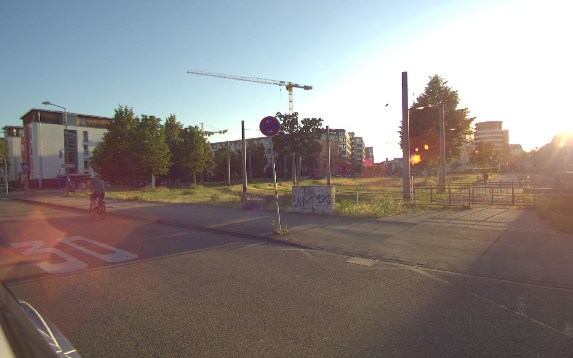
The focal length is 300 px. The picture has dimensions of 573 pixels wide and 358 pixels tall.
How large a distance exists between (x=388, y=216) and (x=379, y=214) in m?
0.33

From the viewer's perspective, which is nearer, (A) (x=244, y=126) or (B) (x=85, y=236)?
(B) (x=85, y=236)

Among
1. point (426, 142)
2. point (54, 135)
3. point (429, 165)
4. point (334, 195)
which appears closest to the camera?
point (334, 195)

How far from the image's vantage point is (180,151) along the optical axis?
47.2 m

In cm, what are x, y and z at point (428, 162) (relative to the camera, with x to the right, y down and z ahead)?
(1356, -143, 2758)

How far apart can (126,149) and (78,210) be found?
75.7ft

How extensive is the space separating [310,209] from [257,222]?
2.47 m

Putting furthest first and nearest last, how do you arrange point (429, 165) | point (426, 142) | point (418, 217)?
point (429, 165)
point (426, 142)
point (418, 217)

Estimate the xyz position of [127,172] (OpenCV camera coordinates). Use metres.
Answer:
(-19.85, -0.71, 38.20)

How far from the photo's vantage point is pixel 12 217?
13.2 m

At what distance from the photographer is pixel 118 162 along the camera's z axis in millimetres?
37350

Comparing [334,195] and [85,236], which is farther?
[334,195]

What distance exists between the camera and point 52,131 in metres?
58.2

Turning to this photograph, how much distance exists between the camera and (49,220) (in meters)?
12.0

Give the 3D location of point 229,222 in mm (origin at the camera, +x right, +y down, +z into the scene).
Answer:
(-1706, 1403, 9764)

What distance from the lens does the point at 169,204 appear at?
16852mm

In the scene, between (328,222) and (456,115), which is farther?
(456,115)

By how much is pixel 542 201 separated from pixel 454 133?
16274 mm

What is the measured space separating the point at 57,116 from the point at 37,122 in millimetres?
3554

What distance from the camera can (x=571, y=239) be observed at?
598 cm

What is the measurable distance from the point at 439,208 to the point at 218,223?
8.64 meters

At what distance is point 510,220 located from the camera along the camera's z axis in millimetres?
8346

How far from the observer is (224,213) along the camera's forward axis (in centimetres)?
1216
